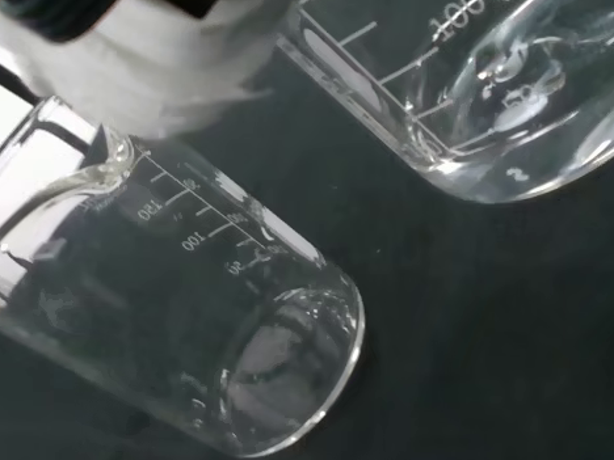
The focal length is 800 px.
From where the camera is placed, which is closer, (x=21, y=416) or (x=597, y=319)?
(x=597, y=319)

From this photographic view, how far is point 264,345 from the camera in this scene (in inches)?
8.24

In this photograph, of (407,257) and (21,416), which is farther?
(21,416)

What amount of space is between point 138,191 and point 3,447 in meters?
0.219

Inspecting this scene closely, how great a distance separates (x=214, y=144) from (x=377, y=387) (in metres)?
0.209

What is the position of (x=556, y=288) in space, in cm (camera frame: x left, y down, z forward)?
(-5.8, 1.4, 18.5)

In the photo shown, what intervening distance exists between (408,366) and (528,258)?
0.041 metres

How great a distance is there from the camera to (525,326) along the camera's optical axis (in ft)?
0.604

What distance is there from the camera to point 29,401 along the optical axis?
1.182 feet

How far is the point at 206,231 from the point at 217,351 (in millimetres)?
32

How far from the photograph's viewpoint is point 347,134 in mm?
302

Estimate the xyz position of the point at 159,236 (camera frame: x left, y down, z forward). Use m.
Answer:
(0.034, 0.002, 0.187)

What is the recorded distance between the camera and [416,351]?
0.205 meters

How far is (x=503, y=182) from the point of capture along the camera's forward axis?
0.705 ft

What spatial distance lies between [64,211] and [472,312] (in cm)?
10.0

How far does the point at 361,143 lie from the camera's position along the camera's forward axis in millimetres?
290

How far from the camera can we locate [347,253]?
0.836 ft

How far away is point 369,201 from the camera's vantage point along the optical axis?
0.264 m

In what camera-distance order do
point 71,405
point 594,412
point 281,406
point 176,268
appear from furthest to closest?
1. point 71,405
2. point 281,406
3. point 176,268
4. point 594,412

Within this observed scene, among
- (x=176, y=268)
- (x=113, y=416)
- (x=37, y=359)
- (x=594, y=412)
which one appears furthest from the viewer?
(x=37, y=359)

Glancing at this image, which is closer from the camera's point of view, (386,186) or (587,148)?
(587,148)

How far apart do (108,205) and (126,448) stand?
0.432 ft

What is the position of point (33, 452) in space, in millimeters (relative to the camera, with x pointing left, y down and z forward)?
(111, 91, 327)
